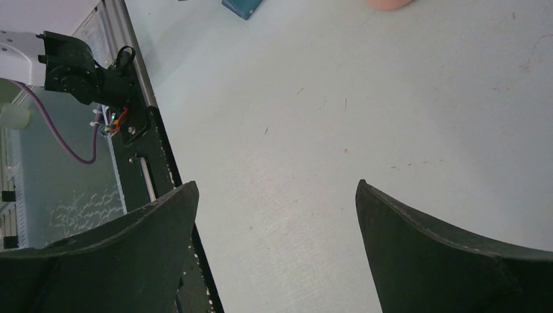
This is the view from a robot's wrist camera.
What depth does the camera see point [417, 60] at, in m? about 0.313 meters
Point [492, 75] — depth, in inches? about 10.9 inches
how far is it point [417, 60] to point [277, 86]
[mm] about 178 millimeters
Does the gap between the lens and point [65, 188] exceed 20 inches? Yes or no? yes
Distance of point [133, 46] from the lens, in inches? about 22.2 inches
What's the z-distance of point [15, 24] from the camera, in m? about 0.639 meters
